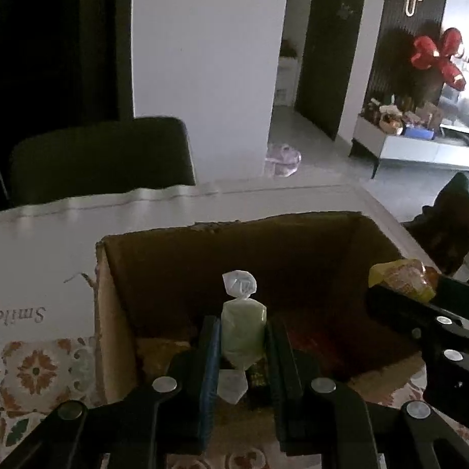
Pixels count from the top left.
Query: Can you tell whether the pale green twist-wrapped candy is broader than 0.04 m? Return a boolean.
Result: false
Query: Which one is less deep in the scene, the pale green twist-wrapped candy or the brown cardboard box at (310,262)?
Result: Between the pale green twist-wrapped candy and the brown cardboard box at (310,262), the lens is nearest to the pale green twist-wrapped candy.
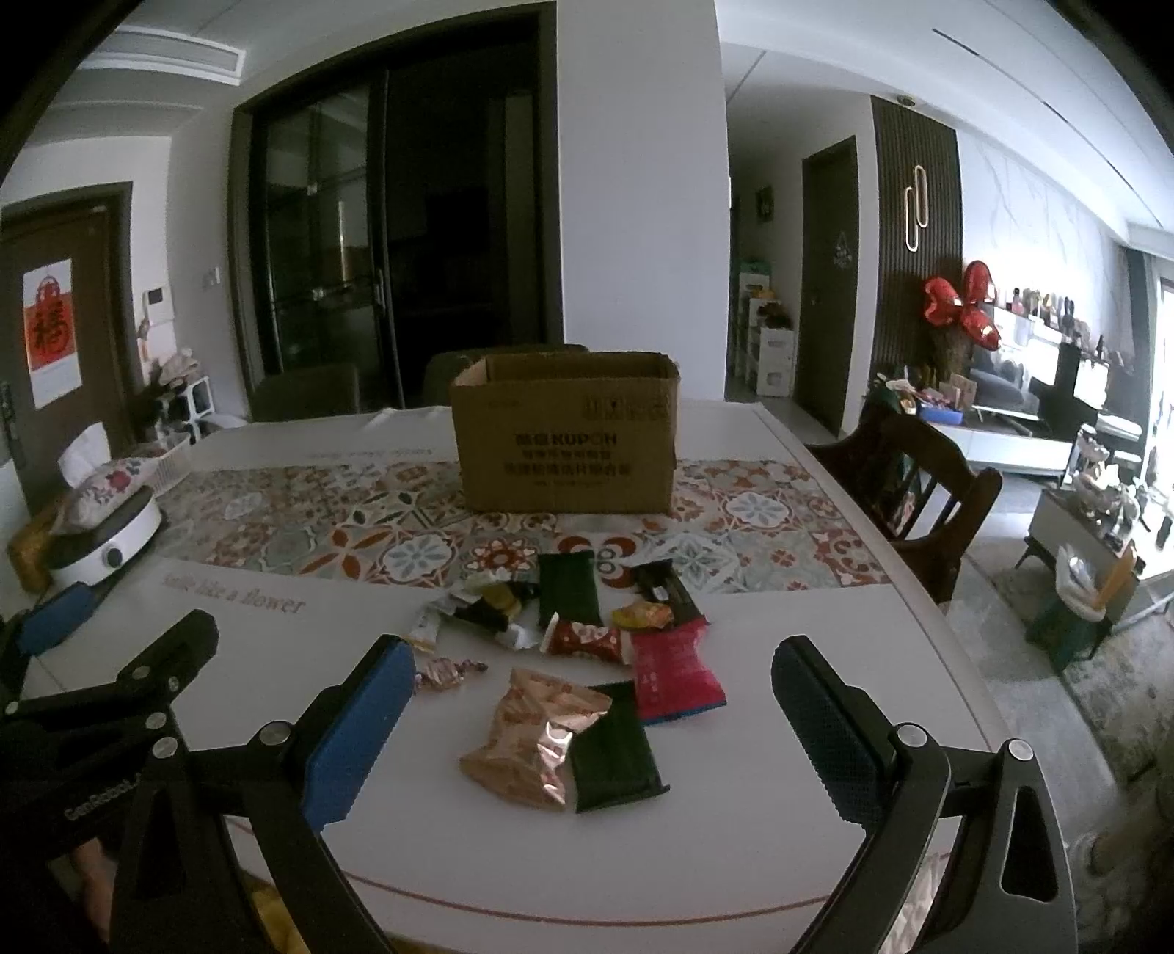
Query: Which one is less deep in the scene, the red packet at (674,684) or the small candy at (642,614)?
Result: Between the red packet at (674,684) and the small candy at (642,614), the lens is nearest to the red packet.
